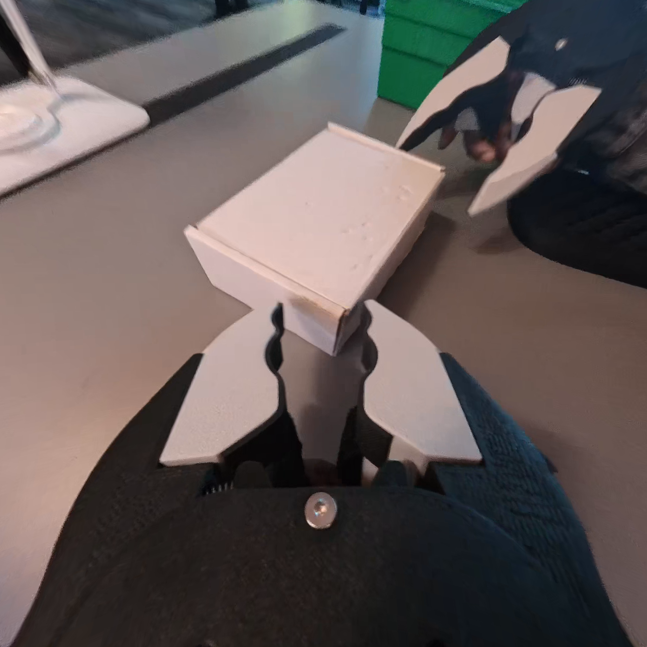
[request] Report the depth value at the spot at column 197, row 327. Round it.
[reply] 7 inches
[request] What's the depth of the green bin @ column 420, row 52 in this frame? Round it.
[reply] 12 inches
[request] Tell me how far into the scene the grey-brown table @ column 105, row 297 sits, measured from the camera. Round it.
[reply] 8 inches
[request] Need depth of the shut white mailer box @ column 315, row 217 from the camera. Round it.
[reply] 7 inches
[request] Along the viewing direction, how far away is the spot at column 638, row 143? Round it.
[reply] 9 inches
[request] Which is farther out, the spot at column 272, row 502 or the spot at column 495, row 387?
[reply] the spot at column 495, row 387
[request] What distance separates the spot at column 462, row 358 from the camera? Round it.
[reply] 7 inches
